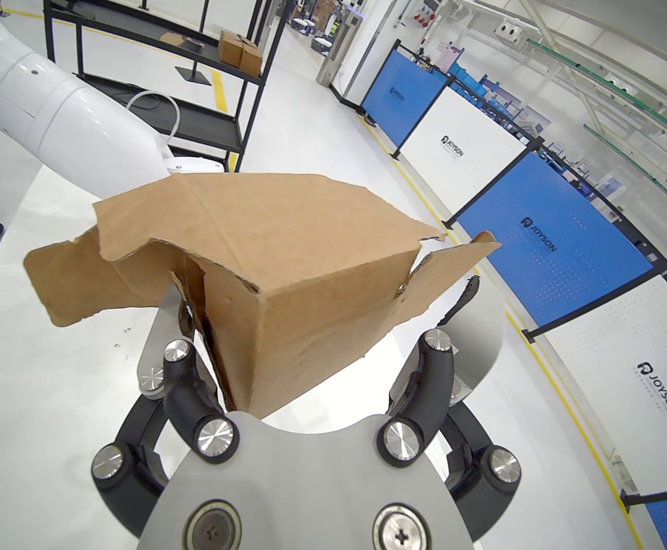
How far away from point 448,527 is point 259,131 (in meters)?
2.392

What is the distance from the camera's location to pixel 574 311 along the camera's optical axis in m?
1.926

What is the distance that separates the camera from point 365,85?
331.1 centimetres

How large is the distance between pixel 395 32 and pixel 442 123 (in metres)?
1.328

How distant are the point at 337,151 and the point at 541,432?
9.171 feet

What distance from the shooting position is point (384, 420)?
0.063 metres

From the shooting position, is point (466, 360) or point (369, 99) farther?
point (369, 99)

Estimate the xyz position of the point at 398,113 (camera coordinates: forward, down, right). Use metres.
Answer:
(3.047, -1.930, 1.024)

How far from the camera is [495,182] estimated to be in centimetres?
231.6

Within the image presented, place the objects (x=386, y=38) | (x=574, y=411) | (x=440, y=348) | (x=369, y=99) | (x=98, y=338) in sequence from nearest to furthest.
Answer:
1. (x=440, y=348)
2. (x=98, y=338)
3. (x=574, y=411)
4. (x=386, y=38)
5. (x=369, y=99)

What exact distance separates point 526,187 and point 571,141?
2170 millimetres

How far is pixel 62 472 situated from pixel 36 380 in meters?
0.092

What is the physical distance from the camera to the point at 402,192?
8.685 ft

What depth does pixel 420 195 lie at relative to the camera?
2854 millimetres

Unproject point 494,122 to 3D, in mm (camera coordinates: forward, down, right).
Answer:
(2256, -1395, 1710)

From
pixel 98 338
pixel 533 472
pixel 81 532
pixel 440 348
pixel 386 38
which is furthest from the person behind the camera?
pixel 386 38

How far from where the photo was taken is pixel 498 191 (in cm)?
231.2

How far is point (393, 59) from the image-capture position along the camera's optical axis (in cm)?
299.6

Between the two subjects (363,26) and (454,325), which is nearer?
(454,325)

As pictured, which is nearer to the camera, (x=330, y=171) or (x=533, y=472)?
(x=533, y=472)

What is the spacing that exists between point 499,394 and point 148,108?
251.3 centimetres

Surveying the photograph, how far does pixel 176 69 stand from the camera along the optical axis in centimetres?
219.7

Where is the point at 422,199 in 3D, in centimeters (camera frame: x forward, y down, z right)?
(280.5, -78.6, 119.6)
